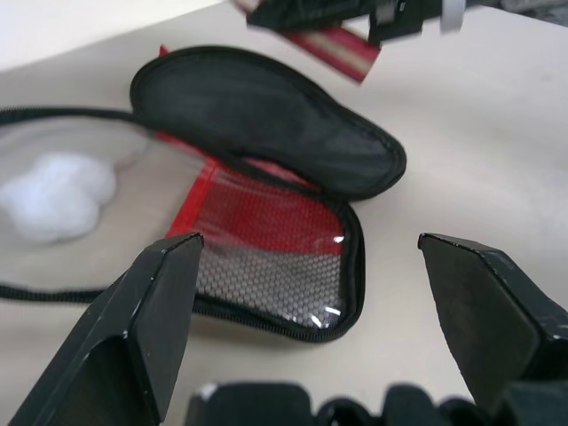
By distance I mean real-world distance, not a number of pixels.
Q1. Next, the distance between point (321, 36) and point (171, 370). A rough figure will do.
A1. 186 mm.

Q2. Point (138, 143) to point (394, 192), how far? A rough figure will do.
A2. 220 mm.

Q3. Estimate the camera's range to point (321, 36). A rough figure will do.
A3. 196 mm.

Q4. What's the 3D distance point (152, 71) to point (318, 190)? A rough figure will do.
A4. 212 mm.

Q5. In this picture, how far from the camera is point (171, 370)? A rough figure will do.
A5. 75 mm.

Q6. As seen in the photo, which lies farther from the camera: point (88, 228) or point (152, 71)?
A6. Point (152, 71).

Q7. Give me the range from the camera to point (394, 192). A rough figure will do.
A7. 281 mm.

